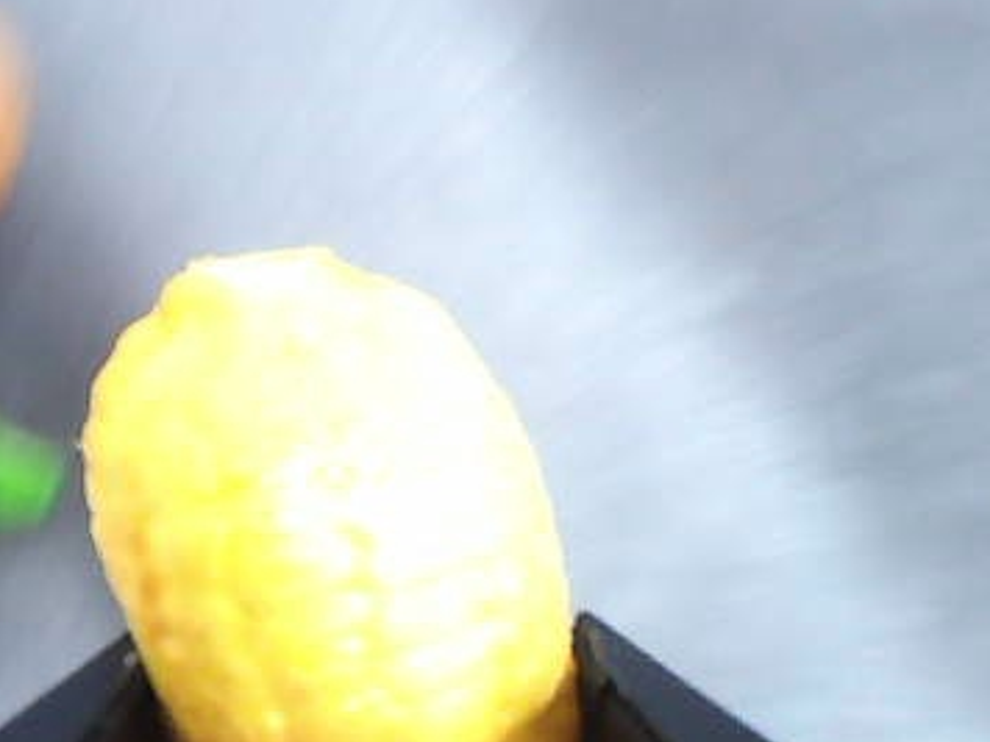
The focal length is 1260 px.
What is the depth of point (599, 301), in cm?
38.3
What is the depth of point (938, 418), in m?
0.402
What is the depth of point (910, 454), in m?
0.393
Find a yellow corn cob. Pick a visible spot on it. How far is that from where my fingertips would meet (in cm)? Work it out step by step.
Where the fingertips would meet: at (371, 657), depth ≈ 13.3 cm
Yellow corn cob: at (323, 518), depth ≈ 12.9 cm
Forward = object depth − fingertip depth = 12.9 − 13.3 = -0.4 cm
Right of the fingertips ≈ -0.5 cm
Down from the fingertips ≈ -1.5 cm
Total distance = √(forward² + right² + down²) = √((-0.4)² + (-0.5)² + (-1.5)²) = 1.6 cm
